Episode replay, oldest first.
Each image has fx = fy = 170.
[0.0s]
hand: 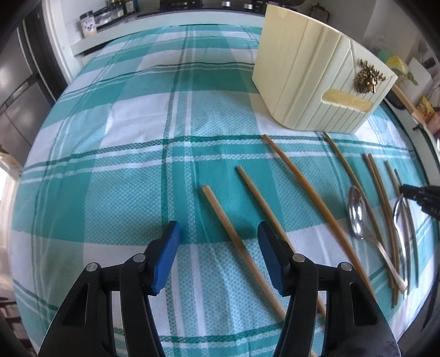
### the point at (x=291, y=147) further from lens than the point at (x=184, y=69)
no

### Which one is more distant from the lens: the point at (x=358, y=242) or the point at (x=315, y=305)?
the point at (x=358, y=242)

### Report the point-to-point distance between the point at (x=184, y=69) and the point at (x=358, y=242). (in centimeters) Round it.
32 centimeters

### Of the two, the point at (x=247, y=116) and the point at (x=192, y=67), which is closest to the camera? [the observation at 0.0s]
the point at (x=247, y=116)

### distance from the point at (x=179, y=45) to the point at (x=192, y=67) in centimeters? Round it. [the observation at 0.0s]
13 centimeters

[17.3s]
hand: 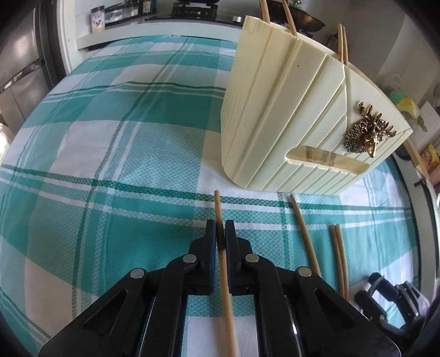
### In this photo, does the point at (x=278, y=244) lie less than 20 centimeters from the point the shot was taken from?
yes

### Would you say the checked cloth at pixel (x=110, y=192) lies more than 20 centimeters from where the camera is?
no

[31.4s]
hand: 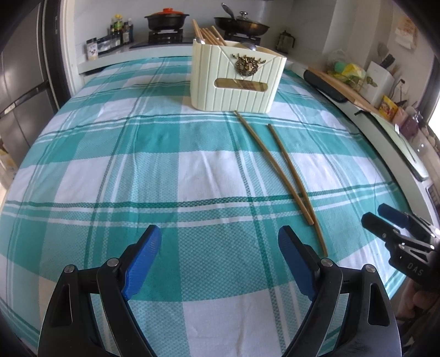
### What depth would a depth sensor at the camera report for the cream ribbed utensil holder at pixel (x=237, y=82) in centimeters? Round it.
25 centimeters

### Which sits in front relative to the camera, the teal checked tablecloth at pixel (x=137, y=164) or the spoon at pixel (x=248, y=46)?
the teal checked tablecloth

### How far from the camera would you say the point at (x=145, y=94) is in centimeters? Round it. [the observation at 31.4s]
32 centimeters

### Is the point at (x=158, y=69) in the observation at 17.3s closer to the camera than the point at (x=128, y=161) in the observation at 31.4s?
no

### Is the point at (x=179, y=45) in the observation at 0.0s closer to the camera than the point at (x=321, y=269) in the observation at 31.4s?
no

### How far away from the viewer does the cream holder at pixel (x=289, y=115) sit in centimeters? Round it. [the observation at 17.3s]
8 centimeters

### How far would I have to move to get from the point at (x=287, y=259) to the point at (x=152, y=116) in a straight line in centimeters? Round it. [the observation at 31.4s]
28 centimeters

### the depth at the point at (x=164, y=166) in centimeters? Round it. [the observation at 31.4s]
20 centimeters

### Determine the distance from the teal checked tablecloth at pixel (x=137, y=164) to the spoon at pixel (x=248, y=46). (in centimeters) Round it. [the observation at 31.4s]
33 centimeters

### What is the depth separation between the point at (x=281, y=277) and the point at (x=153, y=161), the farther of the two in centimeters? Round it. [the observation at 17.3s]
8 centimeters

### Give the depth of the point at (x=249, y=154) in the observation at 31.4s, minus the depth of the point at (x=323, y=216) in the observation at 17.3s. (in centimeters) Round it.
8 centimeters

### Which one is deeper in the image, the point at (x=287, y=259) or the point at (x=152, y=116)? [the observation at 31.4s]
the point at (x=152, y=116)

